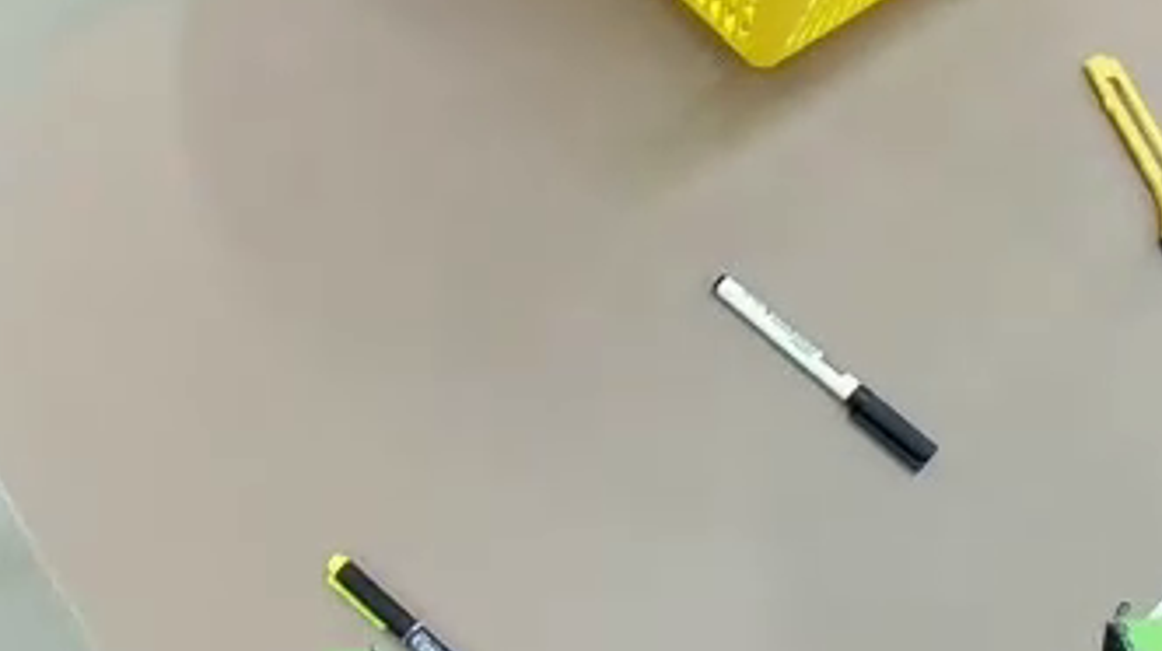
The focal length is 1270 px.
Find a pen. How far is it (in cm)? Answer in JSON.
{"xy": [866, 404], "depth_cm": 61.1}
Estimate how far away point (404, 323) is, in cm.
59.7
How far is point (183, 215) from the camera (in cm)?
60.3
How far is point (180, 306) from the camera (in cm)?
58.2
